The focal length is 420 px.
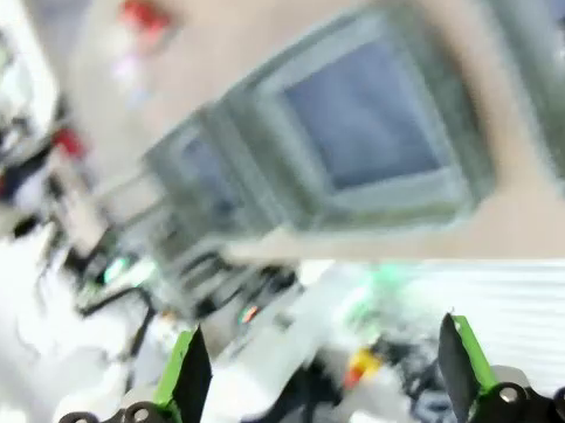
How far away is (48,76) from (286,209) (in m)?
1.362

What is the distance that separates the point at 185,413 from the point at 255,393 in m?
0.650

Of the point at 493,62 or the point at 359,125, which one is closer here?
the point at 493,62

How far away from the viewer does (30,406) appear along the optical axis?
448.1cm

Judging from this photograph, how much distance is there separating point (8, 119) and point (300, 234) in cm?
489.5

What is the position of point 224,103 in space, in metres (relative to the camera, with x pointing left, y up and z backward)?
(0.075, 0.138, -0.533)

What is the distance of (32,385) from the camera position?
501.6 cm

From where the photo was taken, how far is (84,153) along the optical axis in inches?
188.93

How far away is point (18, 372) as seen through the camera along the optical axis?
494.7cm

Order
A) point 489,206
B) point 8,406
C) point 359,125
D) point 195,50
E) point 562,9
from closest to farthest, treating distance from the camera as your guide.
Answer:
1. point 562,9
2. point 489,206
3. point 359,125
4. point 195,50
5. point 8,406

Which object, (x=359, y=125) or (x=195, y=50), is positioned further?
(x=195, y=50)

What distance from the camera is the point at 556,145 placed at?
287mm

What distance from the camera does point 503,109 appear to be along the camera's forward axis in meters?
0.350

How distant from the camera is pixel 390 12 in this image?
32.7 centimetres

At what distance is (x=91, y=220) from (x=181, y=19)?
66.02 inches

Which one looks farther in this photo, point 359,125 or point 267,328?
point 267,328

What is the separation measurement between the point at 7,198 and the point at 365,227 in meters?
6.043

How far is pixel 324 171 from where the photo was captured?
0.574m

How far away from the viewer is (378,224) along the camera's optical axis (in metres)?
0.470

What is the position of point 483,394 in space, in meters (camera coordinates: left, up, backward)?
(-0.050, -0.046, -0.092)

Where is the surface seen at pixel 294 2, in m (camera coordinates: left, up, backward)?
(-0.011, 0.243, -0.460)

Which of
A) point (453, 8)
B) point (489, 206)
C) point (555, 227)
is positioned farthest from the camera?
point (489, 206)

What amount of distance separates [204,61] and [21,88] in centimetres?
149.1
